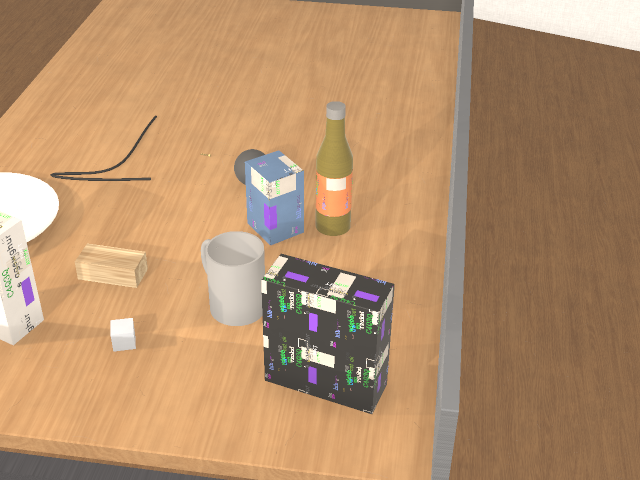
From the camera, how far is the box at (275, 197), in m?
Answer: I'd say 1.48 m.
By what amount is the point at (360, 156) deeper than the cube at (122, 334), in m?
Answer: 0.45 m more distance.
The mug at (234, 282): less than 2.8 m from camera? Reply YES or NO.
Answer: YES
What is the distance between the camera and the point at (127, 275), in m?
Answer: Roughly 1.43 m from the viewpoint.
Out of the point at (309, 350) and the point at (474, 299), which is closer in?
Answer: That would be the point at (309, 350).
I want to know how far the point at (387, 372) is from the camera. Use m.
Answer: Its depth is about 1.26 m.
